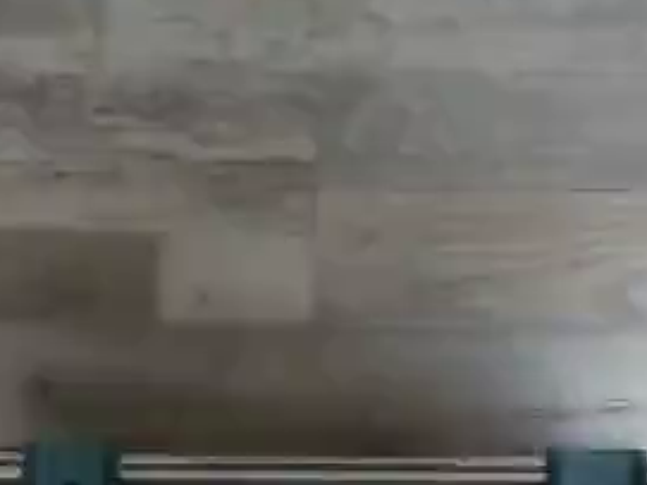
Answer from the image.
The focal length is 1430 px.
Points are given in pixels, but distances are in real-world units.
the point at 354,314 ↔ the point at 414,204 distance ... 8.7 centimetres
straight-line distance the point at 540,44 to the grey wood-grain floor seen at 399,139 ... 11.9 centimetres
the grey wood-grain floor seen at 399,139 depth ... 100.5 centimetres
